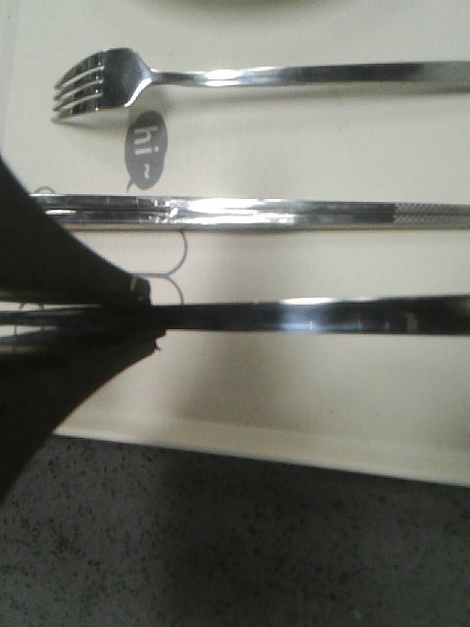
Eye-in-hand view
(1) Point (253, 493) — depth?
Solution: 18 centimeters.
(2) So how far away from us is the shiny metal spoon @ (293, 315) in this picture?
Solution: 11 centimeters.
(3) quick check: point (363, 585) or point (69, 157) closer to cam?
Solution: Point (363, 585).
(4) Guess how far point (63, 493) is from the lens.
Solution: 19 centimeters.
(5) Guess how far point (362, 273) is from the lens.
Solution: 17 centimeters.
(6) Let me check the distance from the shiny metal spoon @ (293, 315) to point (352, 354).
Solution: 7 centimeters.
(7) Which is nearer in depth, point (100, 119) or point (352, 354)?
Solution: Point (352, 354).
